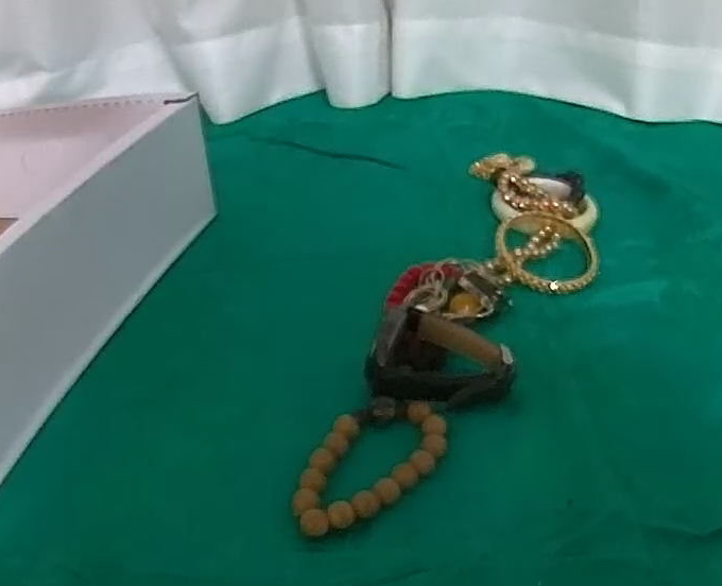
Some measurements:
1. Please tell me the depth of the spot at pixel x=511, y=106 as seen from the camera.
It's about 64.4 cm away.
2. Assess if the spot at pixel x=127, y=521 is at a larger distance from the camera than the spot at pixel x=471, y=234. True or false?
false
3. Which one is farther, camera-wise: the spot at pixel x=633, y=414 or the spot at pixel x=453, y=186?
The spot at pixel x=453, y=186, I'd say.
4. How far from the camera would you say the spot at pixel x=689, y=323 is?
Roughly 36.2 cm.
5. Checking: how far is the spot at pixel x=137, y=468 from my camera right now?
It's 28.8 cm away.
